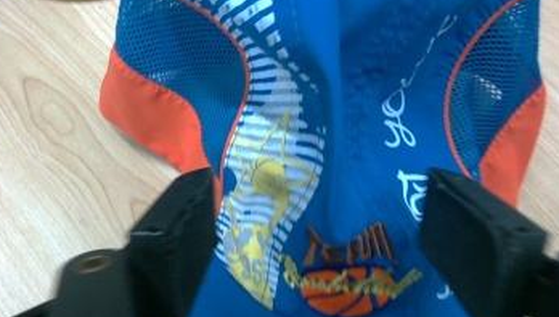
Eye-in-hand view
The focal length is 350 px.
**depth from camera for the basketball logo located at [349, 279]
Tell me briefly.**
Around 11.5 cm.

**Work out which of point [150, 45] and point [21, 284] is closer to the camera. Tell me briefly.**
I'd say point [150, 45].

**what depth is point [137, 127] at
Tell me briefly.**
Maybe 16.9 cm.

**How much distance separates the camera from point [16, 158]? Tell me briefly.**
Around 19.0 cm.

